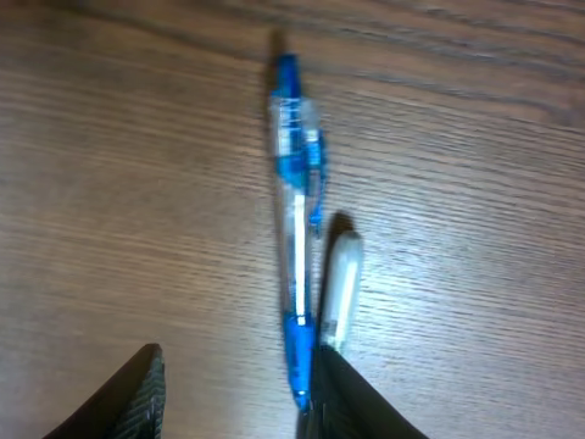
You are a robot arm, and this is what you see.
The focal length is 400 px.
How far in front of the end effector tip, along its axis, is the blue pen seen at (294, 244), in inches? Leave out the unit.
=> 2.0
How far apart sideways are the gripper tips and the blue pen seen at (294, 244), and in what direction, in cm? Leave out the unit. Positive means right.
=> +1.9
